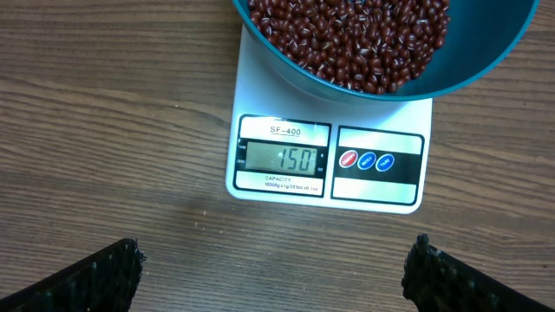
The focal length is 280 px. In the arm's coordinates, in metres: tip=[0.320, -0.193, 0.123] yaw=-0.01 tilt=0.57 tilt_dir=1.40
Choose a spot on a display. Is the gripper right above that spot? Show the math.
Display: at (272, 157)
Spot straight below the gripper: (260, 216)
Error right in the picture ≈ 0.008 m
Error up in the picture ≈ 0.045 m
Picture right, in the arm's axes = (cos(yaw), sin(yaw)) = (cos(-0.01), sin(-0.01)) = (1.000, -0.010)
Picture up, in the arm's axes = (-sin(yaw), cos(yaw)) = (0.010, 1.000)
Move = error right × picture right + error up × picture up = 0.008 × (1.000, -0.010) + 0.045 × (0.010, 1.000) = (0.008, 0.045) m
Target = tip + move = (0.320, -0.193) + (0.008, 0.045) = (0.328, -0.148) m
Length of the move = √(0.008² + 0.045²) = 0.046 m
Lined up (within 0.02 m)? 0.046 ≥ 0.02, so no
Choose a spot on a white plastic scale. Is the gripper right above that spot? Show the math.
White plastic scale: at (326, 154)
Spot straight below the gripper: (260, 216)
Error right in the picture ≈ 0.048 m
Error up in the picture ≈ 0.047 m
Picture right, in the arm's axes = (cos(yaw), sin(yaw)) = (cos(-0.01), sin(-0.01)) = (1.000, -0.010)
Picture up, in the arm's axes = (-sin(yaw), cos(yaw)) = (0.010, 1.000)
Move = error right × picture right + error up × picture up = 0.048 × (1.000, -0.010) + 0.047 × (0.010, 1.000) = (0.048, 0.047) m
Target = tip + move = (0.320, -0.193) + (0.048, 0.047) = (0.368, -0.146) m
Length of the move = √(0.048² + 0.047²) = 0.067 m
Lined up (within 0.02 m)? 0.067 ≥ 0.02, so no
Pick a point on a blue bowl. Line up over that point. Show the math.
Blue bowl: at (490, 22)
Spot straight below the gripper: (260, 216)
Error right in the picture ≈ 0.125 m
Error up in the picture ≈ 0.118 m
Picture right, in the arm's axes = (cos(yaw), sin(yaw)) = (cos(-0.01), sin(-0.01)) = (1.000, -0.010)
Picture up, in the arm's axes = (-sin(yaw), cos(yaw)) = (0.010, 1.000)
Move = error right × picture right + error up × picture up = 0.125 × (1.000, -0.010) + 0.118 × (0.010, 1.000) = (0.126, 0.117) m
Target = tip + move = (0.320, -0.193) + (0.126, 0.117) = (0.446, -0.076) m
Length of the move = √(0.126² + 0.117²) = 0.172 m
Lined up to begin with (within 0.02 m)? 0.172 ≥ 0.02, so no
